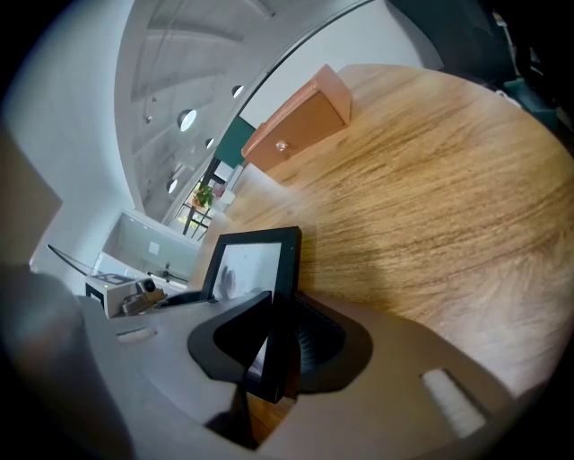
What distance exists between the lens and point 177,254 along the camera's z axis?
100.35 inches

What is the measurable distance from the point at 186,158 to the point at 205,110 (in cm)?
203.1

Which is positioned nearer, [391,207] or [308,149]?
[391,207]

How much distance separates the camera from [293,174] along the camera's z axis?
215mm

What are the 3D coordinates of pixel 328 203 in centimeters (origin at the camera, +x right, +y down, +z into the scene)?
(4.3, -2.4, 13.1)

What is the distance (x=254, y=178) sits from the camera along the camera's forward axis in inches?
15.82

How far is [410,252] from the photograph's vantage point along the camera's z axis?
6.4 cm

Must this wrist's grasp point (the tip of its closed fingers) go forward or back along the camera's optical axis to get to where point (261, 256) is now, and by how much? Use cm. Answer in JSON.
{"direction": "forward", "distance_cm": 2.4}

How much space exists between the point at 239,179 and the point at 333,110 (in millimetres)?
578

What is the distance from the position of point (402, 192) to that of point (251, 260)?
0.470ft

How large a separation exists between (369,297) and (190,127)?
629.1cm

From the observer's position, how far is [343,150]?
0.486 feet

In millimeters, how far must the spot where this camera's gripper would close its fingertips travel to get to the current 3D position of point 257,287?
23

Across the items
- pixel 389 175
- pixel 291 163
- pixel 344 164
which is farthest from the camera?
pixel 291 163

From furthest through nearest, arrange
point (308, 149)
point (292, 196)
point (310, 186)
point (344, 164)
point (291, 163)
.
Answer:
point (291, 163) → point (308, 149) → point (292, 196) → point (310, 186) → point (344, 164)

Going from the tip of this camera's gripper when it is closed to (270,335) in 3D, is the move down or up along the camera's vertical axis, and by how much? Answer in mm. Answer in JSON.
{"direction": "down", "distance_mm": 40}

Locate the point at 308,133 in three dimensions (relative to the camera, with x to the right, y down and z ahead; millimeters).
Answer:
(38, -154, 195)

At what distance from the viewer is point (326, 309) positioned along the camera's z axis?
7.5 centimetres

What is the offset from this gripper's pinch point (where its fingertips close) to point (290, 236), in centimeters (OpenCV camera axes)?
(1.1, -4.4, 2.4)

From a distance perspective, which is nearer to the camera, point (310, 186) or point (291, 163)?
point (310, 186)

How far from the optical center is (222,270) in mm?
139

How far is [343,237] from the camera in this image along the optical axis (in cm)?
10.4

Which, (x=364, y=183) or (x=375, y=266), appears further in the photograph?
(x=364, y=183)

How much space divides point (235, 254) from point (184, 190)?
6503 millimetres

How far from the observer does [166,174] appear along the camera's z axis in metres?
3.750

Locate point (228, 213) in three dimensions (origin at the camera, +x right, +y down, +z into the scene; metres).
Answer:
(-0.207, -0.050, 0.466)

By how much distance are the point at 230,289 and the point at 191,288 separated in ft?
1.694
